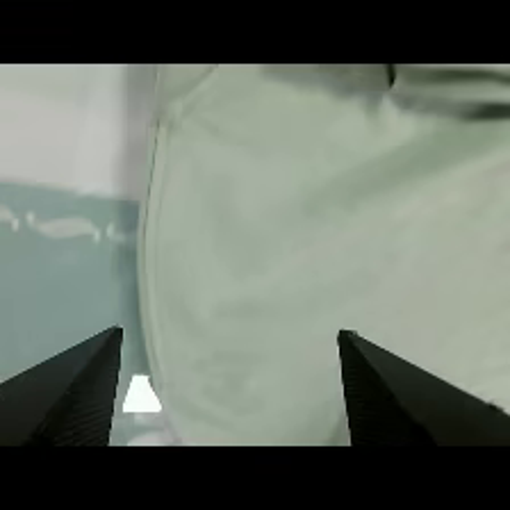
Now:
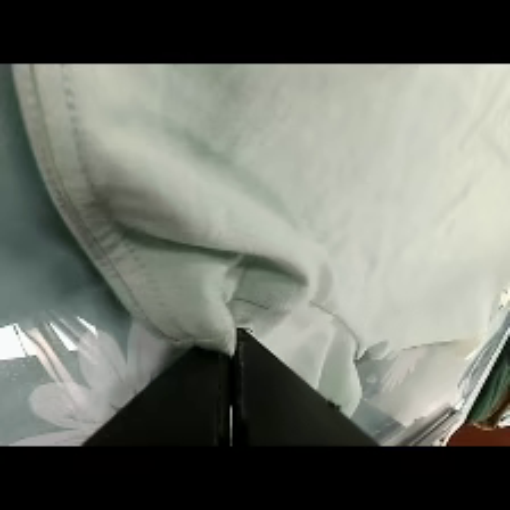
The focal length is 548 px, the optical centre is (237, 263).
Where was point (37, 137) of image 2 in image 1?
[149, 290]
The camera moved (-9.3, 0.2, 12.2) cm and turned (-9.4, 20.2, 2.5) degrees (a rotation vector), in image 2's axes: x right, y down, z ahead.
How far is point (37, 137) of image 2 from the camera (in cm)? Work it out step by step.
In image 1: (149, 290)
Lens distortion: small
With the camera's turn undone = (149, 290) rotated by (9.4, -20.2, -2.5) degrees = (-73, 205)
Parallax in x = -73 - 37 = -110 px
Pixels from centre = -73 - 237 = -310 px
Depth = (focal length · move right - pixels from centre · move ahead) / parallax = (548 · (-9.3) - (-310) · 12.2) / (-110) = (-5096.4 - (-3782)) / (-110) = -1314.4 / (-110) = 11.9 cm
